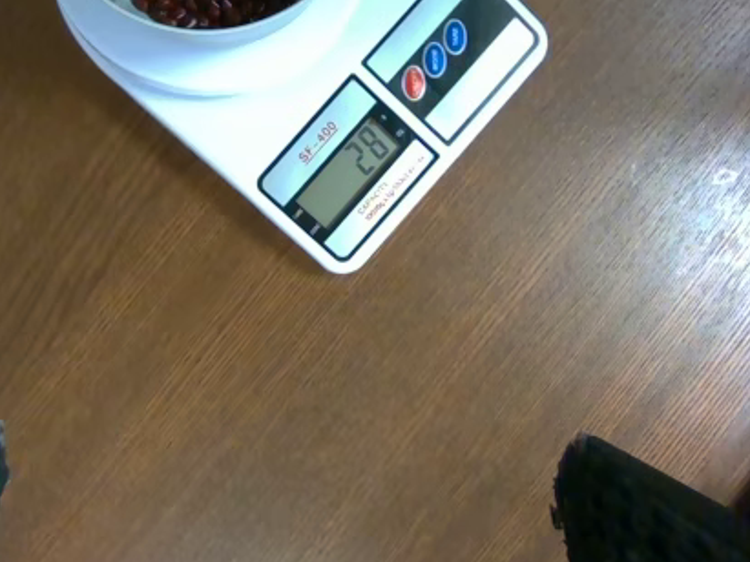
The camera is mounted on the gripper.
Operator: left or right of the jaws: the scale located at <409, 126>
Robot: right
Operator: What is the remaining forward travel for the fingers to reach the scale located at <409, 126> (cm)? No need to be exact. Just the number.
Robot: 20
